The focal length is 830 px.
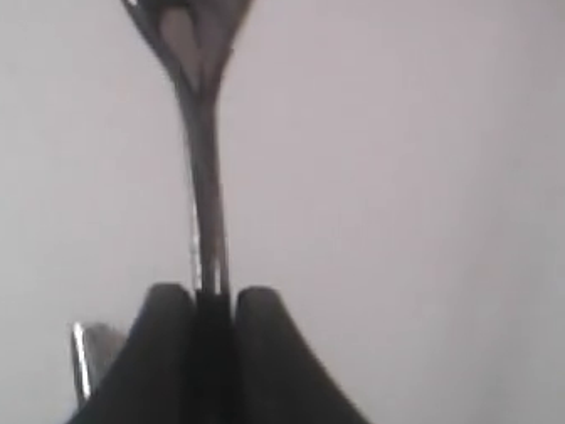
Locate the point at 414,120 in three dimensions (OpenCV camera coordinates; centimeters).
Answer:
(3.4, -2.4, 21.9)

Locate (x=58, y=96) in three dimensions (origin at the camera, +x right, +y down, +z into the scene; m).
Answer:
(-0.063, -0.032, 0.226)

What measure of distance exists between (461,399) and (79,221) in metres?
0.106

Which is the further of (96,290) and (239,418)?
(96,290)

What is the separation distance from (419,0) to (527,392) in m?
0.103

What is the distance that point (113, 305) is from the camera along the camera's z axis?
214 millimetres

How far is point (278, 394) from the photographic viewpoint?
0.084 m

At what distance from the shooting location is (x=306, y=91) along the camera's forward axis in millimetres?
222

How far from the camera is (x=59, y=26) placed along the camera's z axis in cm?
23.0

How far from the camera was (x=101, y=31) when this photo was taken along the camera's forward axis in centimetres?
22.9

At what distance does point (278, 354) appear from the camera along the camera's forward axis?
0.093m

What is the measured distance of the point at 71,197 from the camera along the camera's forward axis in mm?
220

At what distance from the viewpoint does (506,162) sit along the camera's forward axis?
0.706 feet

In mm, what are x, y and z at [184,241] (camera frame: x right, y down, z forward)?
(-26, 8, 216)

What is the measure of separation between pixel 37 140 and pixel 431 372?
4.71 inches

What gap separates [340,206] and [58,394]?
0.285 ft

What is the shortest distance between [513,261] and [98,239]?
105 millimetres

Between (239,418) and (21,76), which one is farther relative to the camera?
(21,76)

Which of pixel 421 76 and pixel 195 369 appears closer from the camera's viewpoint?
pixel 195 369

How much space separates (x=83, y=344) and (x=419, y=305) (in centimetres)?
8.6

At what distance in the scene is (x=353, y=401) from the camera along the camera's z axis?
20.5 centimetres
